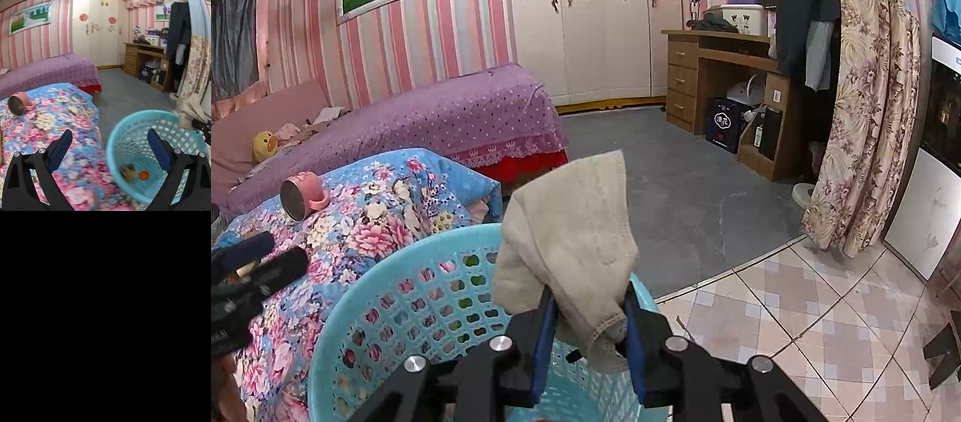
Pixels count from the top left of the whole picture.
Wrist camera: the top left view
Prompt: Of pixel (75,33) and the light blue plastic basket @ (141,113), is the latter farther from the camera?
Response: no

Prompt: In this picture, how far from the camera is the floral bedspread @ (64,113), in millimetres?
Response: I'd say 256 mm.

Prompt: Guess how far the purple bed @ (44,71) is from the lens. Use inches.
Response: Around 32.2 in.

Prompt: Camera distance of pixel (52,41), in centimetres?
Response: Close to 203.4 cm.

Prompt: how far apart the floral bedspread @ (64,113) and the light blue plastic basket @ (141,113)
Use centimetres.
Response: Straight line: 21.1 cm.

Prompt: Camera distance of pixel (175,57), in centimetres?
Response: Close to 99.2 cm.

